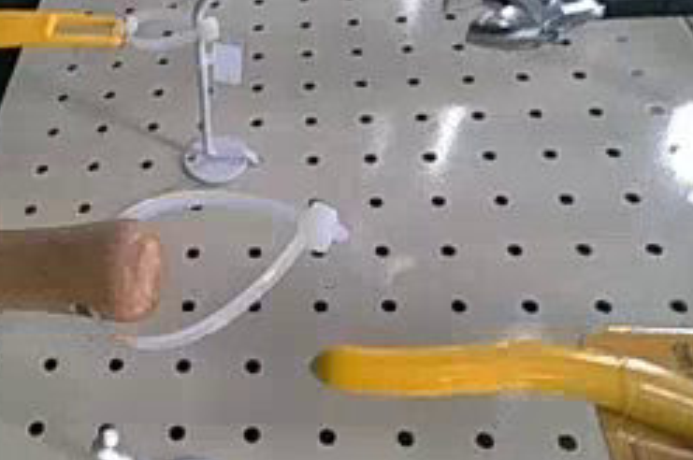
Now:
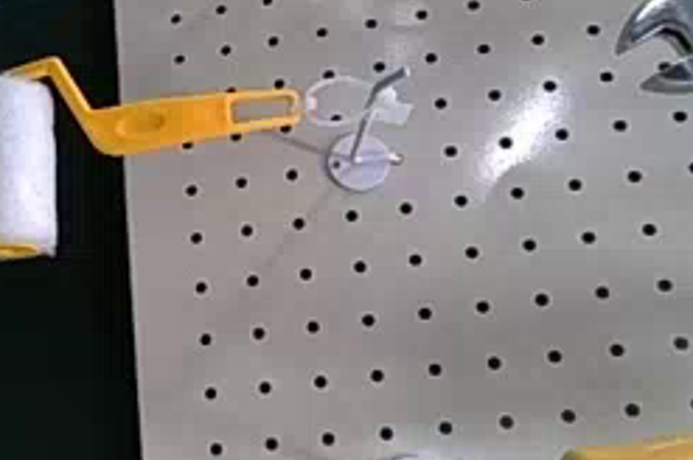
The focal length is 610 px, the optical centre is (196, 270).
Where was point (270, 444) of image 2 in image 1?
[35, 428]
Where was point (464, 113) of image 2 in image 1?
[333, 130]
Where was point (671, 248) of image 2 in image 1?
[540, 270]
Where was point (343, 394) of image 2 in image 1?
[139, 381]
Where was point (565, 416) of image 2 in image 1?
[400, 438]
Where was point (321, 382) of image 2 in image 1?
[116, 366]
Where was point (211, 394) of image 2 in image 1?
out of view
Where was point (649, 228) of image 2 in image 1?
[517, 252]
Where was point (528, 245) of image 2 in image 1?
[383, 254]
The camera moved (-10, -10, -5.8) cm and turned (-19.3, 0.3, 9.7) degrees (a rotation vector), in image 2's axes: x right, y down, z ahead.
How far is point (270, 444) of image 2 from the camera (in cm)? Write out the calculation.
Same point in image 1: (35, 428)
Lens distortion: small
Without the rotation = (35, 428) rotated by (19.3, -0.3, -9.7) degrees = (48, 244)
Parallax in x = 48 - 270 = -222 px
Pixels from centre = 48 - 196 = -148 px
Depth = (focal length * move right - pixels from centre * move ahead) / parallax = (610 * (-10) - (-148) * (-5.8)) / (-222) = (-6100 - 858.4) / (-222) = -6958.4 / (-222) = 31.3 cm
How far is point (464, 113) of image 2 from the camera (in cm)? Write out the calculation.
Same point in image 1: (333, 130)
Lens distortion: small
Without the rotation = (333, 130) rotated by (19.3, -0.3, -9.7) degrees = (302, -139)
Parallax in y = -139 - 113 = -252 px
Pixels from centre = -139 - 270 = -409 px
Depth = (focal length * move down - pixels from centre * move ahead) / parallax = (610 * (-10) - (-409) * (-5.8)) / (-252) = (-6100 - 2372.2) / (-252) = -8472.2 / (-252) = 33.6 cm
